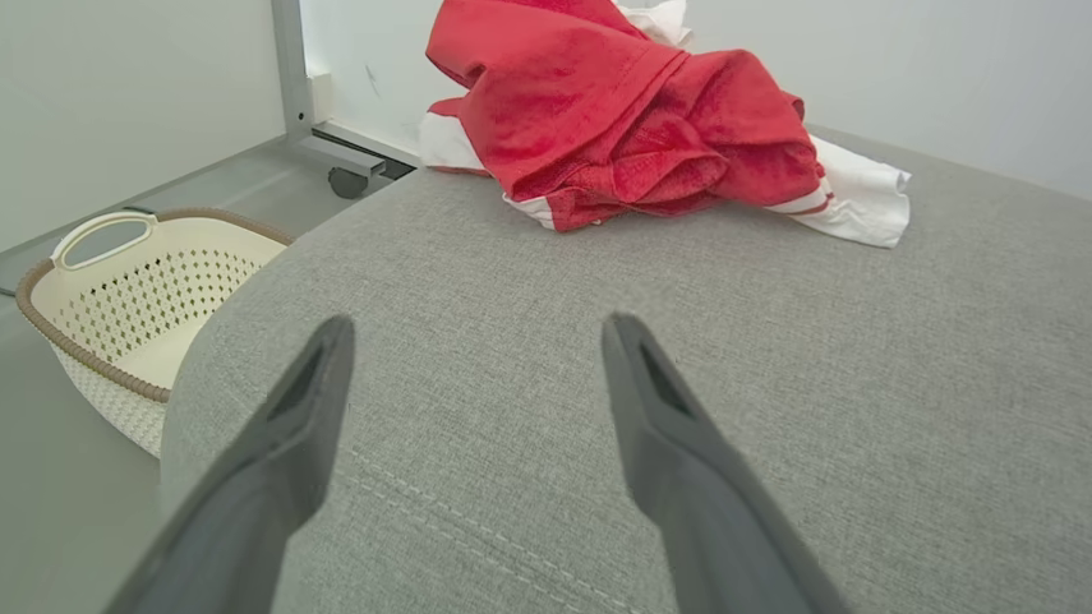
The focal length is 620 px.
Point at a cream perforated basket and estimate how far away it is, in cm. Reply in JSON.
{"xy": [121, 305], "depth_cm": 68.1}
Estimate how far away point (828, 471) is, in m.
0.223
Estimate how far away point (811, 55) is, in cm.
68.4
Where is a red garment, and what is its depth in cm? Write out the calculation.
Pixel: (616, 123)
Opposite edges: (438, 14), (762, 206)
Apparent size = sqrt((762 - 438)^2 + (206 - 14)^2) = 377 px
True size: about 20.4 cm
Distance from the camera = focal length * true size / apparent size = 620 * 20.4 / 377 = 33.5 cm
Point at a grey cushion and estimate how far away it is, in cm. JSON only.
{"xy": [996, 391], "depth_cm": 24.2}
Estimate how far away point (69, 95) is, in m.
0.751
